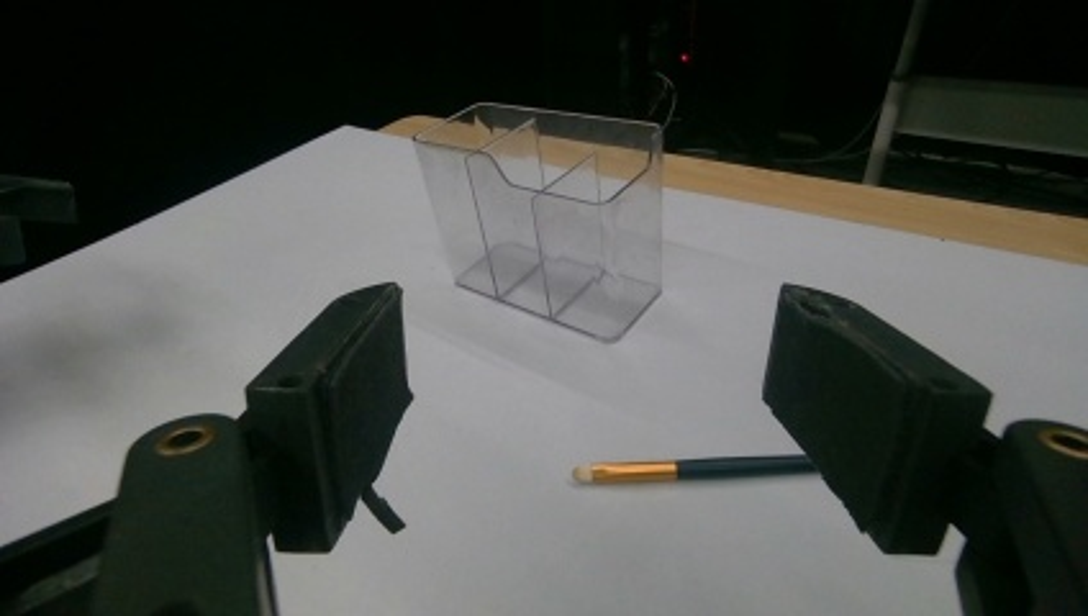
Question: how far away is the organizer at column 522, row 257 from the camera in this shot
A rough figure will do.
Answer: about 31 centimetres

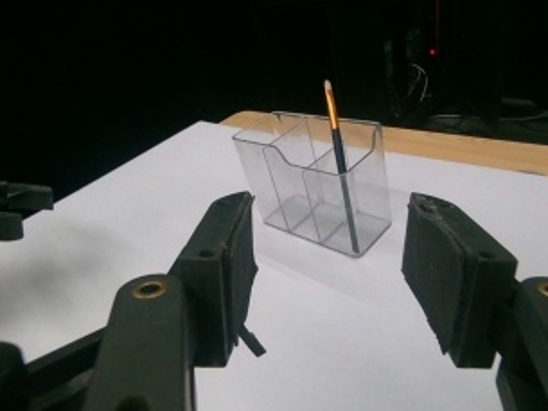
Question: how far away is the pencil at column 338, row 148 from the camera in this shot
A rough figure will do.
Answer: about 33 centimetres

